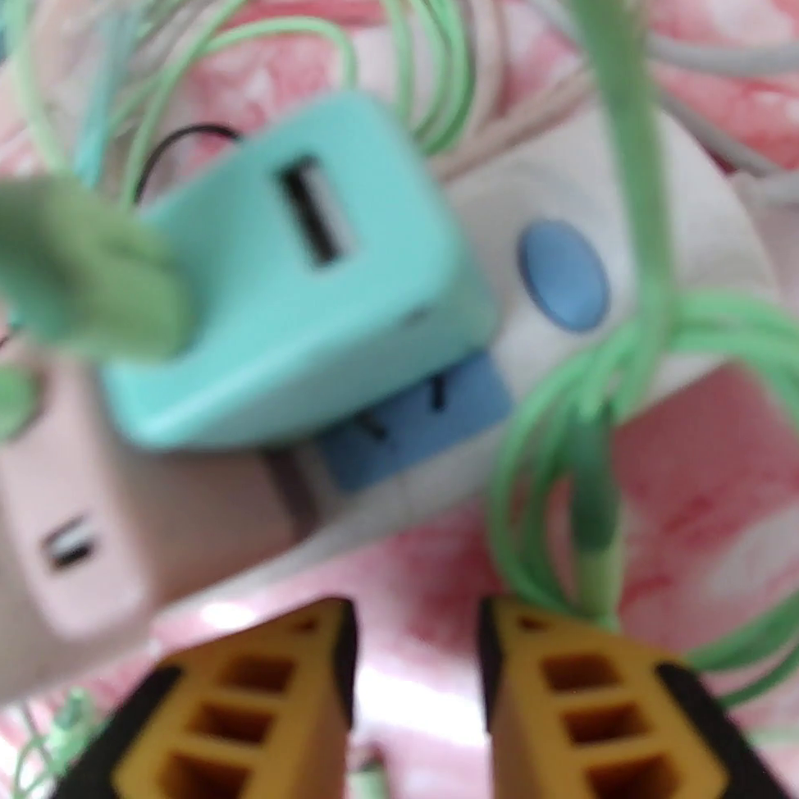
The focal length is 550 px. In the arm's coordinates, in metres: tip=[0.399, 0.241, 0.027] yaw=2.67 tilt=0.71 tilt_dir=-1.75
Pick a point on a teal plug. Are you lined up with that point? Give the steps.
Teal plug: at (294, 288)
Going straight down, the gripper lands at: (454, 598)
Offset right in the picture ≈ 0.000 m
Offset up in the picture ≈ 0.046 m
Picture right, in the arm's axes = (cos(yaw), sin(yaw)) = (cos(2.67), sin(2.67)) = (-0.891, 0.454)
Picture up, in the arm's axes = (-sin(yaw), cos(yaw)) = (-0.454, -0.891)
Move = offset right * picture right + offset up * picture up = 0.000 * (-0.891, 0.454) + 0.046 * (-0.454, -0.891) = (-0.021, -0.041) m
Goal = tip + move = (0.399, 0.241) + (-0.021, -0.041) = (0.378, 0.200) m
Distance to move = sqrt((-0.021)^2 + (-0.041)^2) = 0.046 m
Lined up (within 0.02 m)? 0.046 >= 0.02, so no
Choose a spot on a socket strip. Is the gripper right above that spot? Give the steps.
Socket strip: at (688, 206)
Going straight down, the gripper lands at: (454, 598)
Offset right in the picture ≈ 0.048 m
Offset up in the picture ≈ 0.071 m
Picture right, in the arm's axes = (cos(yaw), sin(yaw)) = (cos(2.67), sin(2.67)) = (-0.891, 0.454)
Picture up, in the arm's axes = (-sin(yaw), cos(yaw)) = (-0.454, -0.891)
Move = offset right * picture right + offset up * picture up = 0.048 * (-0.891, 0.454) + 0.071 * (-0.454, -0.891) = (-0.075, -0.041) m
Goal = tip + move = (0.399, 0.241) + (-0.075, -0.041) = (0.324, 0.200) m
Distance to move = sqrt((-0.075)^2 + (-0.041)^2) = 0.085 m
Lined up (within 0.02 m)? 0.085 >= 0.02, so no
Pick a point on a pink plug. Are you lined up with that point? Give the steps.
Pink plug: at (50, 517)
Going straight down, the gripper lands at: (454, 598)
Offset right in the picture ≈ -0.034 m
Offset up in the picture ≈ 0.022 m
Picture right, in the arm's axes = (cos(yaw), sin(yaw)) = (cos(2.67), sin(2.67)) = (-0.891, 0.454)
Picture up, in the arm's axes = (-sin(yaw), cos(yaw)) = (-0.454, -0.891)
Move = offset right * picture right + offset up * picture up = -0.034 * (-0.891, 0.454) + 0.022 * (-0.454, -0.891) = (0.020, -0.035) m
Goal = tip + move = (0.399, 0.241) + (0.020, -0.035) = (0.419, 0.206) m
Distance to move = sqrt(0.020^2 + (-0.035)^2) = 0.040 m
Lined up (within 0.02 m)? 0.040 >= 0.02, so no
